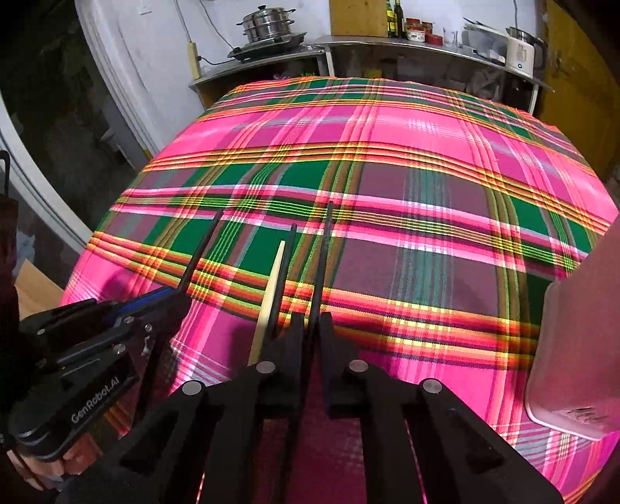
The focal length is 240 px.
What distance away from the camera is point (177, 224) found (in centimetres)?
19.6

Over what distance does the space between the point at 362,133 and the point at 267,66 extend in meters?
1.133

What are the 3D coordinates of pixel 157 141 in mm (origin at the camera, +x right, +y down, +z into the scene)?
(-756, -597, 921)

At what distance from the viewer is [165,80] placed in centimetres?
75.2

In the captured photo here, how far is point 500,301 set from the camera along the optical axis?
0.354ft

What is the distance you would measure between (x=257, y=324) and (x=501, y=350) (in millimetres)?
143

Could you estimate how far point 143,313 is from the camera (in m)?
0.114

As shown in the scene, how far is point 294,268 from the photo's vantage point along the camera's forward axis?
0.485 feet

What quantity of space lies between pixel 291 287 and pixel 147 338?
0.299ft

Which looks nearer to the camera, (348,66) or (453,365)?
(453,365)

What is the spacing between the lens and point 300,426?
9.8cm

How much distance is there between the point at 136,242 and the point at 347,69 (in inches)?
51.88

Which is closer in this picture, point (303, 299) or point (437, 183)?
point (303, 299)

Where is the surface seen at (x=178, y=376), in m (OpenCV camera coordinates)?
(-0.081, 0.073, 0.122)

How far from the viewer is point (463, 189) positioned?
15.3cm

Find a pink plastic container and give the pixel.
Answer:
(581,349)

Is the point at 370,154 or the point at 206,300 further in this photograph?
the point at 370,154

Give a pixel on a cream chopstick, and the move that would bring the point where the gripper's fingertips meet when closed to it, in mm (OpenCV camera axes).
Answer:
(271, 289), offset (-23, -19, 13)

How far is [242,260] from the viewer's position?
0.159 meters
